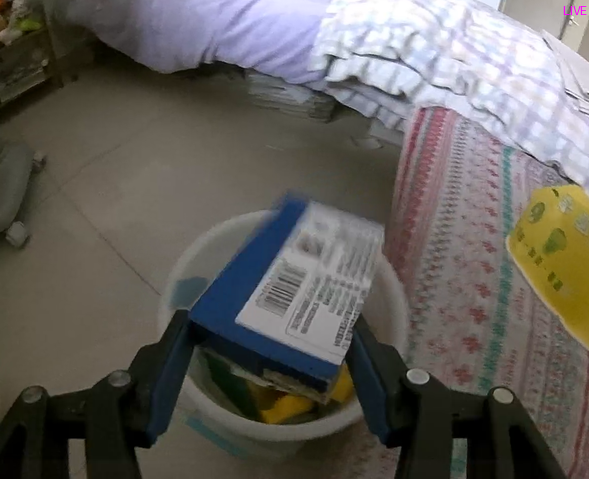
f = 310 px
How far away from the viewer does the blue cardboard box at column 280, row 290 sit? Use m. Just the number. 0.112
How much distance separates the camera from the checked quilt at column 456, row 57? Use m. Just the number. 0.378
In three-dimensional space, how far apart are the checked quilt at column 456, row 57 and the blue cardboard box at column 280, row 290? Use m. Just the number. 0.480
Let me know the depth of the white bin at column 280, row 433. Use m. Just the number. 0.164
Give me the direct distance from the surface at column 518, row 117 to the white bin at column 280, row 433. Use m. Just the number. 0.476
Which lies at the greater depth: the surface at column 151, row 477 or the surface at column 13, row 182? surface at column 13, row 182
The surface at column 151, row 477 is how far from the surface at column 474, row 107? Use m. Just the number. 0.735
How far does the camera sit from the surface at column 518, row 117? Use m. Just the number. 0.338
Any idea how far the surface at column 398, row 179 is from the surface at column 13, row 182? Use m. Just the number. 0.829
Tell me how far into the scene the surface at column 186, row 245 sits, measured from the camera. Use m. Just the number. 0.595
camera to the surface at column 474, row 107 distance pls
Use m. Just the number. 0.377
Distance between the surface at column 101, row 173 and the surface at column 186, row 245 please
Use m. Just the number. 0.351
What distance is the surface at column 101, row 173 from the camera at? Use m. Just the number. 0.686
